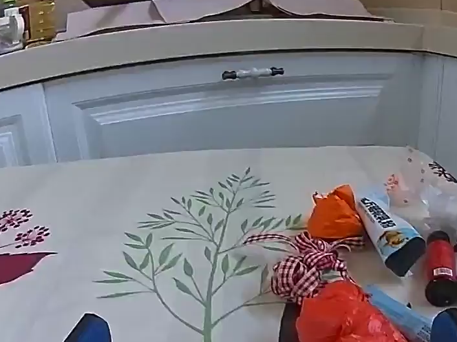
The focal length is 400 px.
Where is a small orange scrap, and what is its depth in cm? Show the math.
Position in the image: (332, 213)
Endpoints: (311, 211), (359, 214)
Size in the image = √((359 − 311)² + (214 − 211)²) = 48 px
Real size ≈ 3.7 cm
Distance from the camera = focal length × real size ÷ size in the image = 400 × 3.7 ÷ 48 = 30.8 cm
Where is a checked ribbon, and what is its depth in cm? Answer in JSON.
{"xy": [309, 268], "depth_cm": 24.6}
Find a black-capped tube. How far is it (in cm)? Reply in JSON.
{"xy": [387, 233], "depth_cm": 26.9}
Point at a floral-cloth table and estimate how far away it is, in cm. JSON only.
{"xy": [19, 201], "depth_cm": 41.5}
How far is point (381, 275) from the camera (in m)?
0.274
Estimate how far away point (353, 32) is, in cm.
73.2
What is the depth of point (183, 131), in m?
0.728
